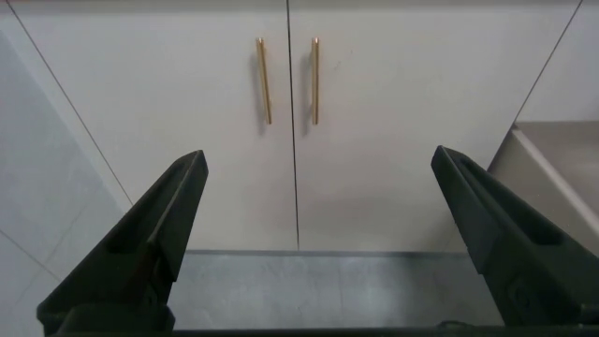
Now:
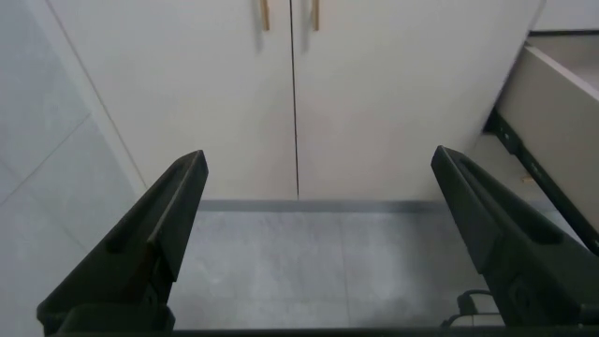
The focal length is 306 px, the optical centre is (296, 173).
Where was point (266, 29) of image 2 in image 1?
[268, 122]
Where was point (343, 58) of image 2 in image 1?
[342, 141]
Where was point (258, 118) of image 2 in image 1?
[260, 186]
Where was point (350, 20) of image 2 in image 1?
[348, 112]
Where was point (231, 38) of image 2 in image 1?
[235, 125]
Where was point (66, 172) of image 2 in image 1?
[79, 243]
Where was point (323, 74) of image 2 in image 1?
[322, 153]
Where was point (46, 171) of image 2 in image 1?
[61, 248]
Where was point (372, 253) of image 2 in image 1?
[368, 300]
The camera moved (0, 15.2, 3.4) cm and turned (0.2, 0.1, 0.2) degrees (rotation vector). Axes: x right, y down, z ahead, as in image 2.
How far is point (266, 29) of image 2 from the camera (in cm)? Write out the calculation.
Same point in image 1: (268, 122)
Lens distortion: small
With the camera's turn undone = (268, 122) rotated by (-0.2, -0.1, -0.2) degrees = (267, 123)
Shift in y = 123 − 29 = 94 px
Pixels from centre = 123 − 173 = -50 px
Depth = (focal length × move down − pixels from centre × move ahead) ÷ shift = (306 × 15.2 − (-50) × 3.4) ÷ 94 = (4651.2 − (-170)) ÷ 94 = 4821.2 ÷ 94 = 51.3 cm
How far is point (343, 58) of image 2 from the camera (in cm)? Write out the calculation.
Same point in image 1: (342, 141)
Lens distortion: small
With the camera's turn undone = (342, 141) rotated by (-0.2, -0.1, -0.2) degrees = (341, 142)
Shift in y = 142 − 58 = 84 px
Pixels from centre = 142 − 173 = -31 px
Depth = (focal length × move down − pixels from centre × move ahead) ÷ shift = (306 × 15.2 − (-31) × 3.4) ÷ 84 = (4651.2 − (-105.4)) ÷ 84 = 4756.6 ÷ 84 = 56.6 cm
